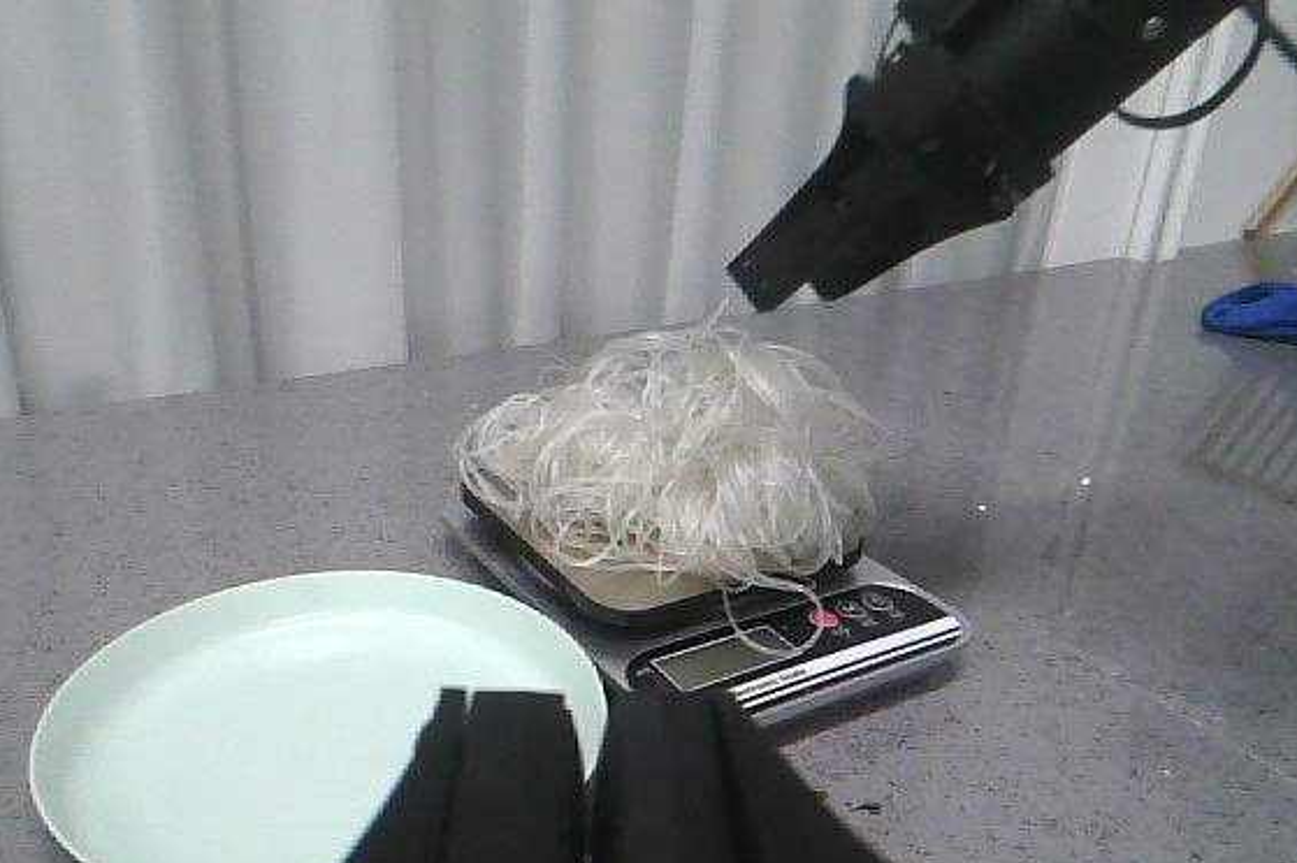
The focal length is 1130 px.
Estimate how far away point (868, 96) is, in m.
0.38
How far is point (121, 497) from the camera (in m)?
0.57
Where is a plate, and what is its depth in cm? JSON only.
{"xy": [212, 764], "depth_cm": 38.0}
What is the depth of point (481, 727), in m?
0.11
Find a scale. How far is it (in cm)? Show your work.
Position in the image: (655, 636)
Edges: (516, 594), (955, 657)
Size in the image = sqrt((955 - 516)**2 + (657 - 594)**2) = 443 px
Physical size ~ 17.2 cm
Distance from the camera = focal length * physical size / size in the image = 1130 * 17.2 / 443 = 43.9 cm
